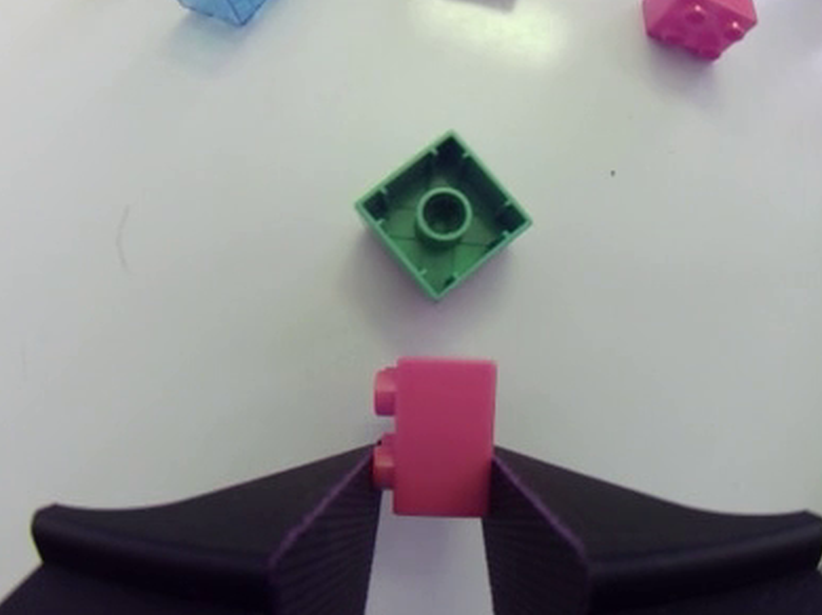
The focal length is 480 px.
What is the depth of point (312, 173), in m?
0.133
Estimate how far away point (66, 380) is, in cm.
13.0
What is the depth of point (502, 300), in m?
0.135
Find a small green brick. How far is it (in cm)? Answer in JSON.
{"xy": [447, 213], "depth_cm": 11.9}
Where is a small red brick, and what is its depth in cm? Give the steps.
Position in the image: (439, 432)
Edge pixels: (428, 517), (436, 359)
Apparent span = sqrt((436 - 428)^2 + (517 - 359)^2) = 158 px
Physical span: about 3.5 cm
Distance = focal length * physical span / apparent span = 480 * 3.5 / 158 = 10.6 cm
